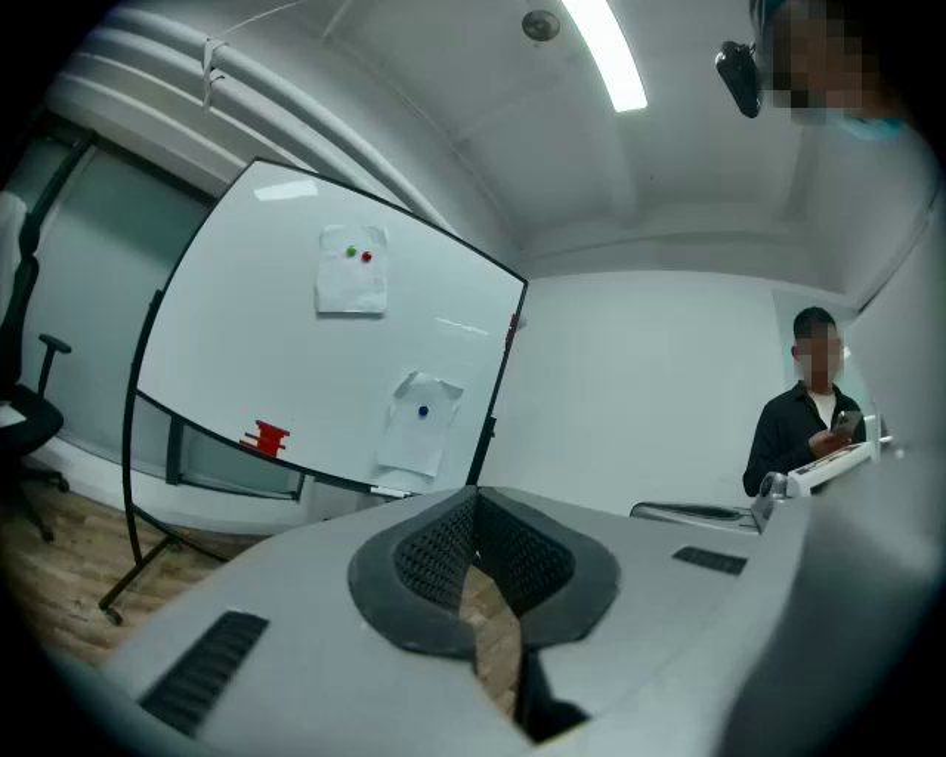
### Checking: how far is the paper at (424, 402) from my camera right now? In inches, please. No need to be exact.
Approx. 27 inches

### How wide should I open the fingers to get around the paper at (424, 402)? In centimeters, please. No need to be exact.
Approx. 20 centimeters

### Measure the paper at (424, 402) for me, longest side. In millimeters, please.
Approx. 304 millimeters

